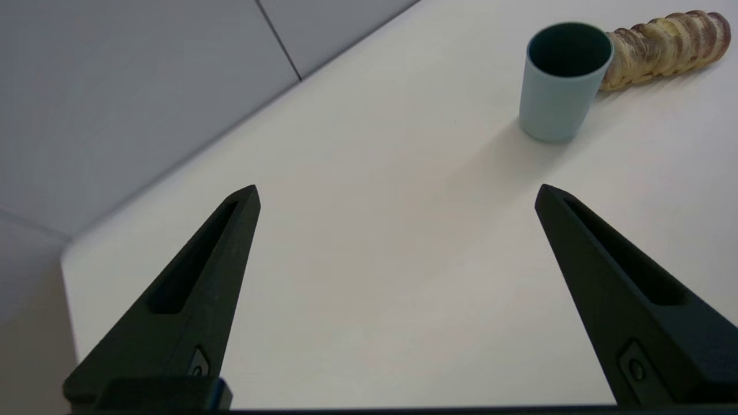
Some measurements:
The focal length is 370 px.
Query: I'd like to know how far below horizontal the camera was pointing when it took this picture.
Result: 59 deg.
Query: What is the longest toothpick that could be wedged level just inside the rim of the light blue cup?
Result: 2.7 inches.
